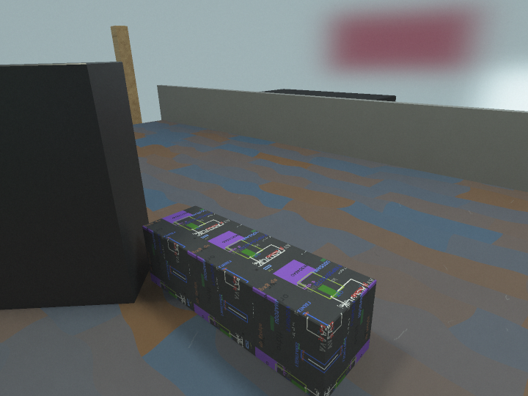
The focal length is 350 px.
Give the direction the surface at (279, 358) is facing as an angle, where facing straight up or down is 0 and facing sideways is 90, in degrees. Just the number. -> 90
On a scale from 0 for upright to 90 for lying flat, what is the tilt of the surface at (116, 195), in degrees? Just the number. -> 1
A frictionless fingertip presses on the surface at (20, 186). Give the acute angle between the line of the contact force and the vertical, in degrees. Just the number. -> 90
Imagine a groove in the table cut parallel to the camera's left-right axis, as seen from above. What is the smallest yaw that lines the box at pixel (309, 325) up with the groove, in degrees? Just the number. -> 43
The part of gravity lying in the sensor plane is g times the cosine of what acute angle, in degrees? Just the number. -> 22
